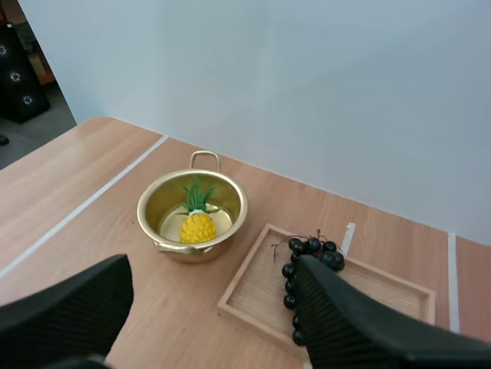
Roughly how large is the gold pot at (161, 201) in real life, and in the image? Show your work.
Real size ≈ 16.0 cm
Edges: (167, 175), (224, 251)
Size in the image = √((224 - 167)² + (251 - 175)²) = 95 px
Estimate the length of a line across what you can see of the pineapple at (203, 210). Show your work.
Real size ≈ 4.7 cm
Edges: (187, 210), (215, 210)
Size in the image = 215 - 187 = 28 px
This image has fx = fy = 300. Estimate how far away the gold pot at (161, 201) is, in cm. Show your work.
Depth = focal length × real size / size in the image = 300 × 16.0 / 95 = 50.5 cm
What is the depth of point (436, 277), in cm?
45.8
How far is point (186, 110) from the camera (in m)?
0.627
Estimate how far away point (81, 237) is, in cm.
49.0
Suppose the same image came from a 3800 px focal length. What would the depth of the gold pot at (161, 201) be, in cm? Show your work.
Depth = focal length × real size / size in the image = 3800 × 16.0 / 95 = 640.0 cm
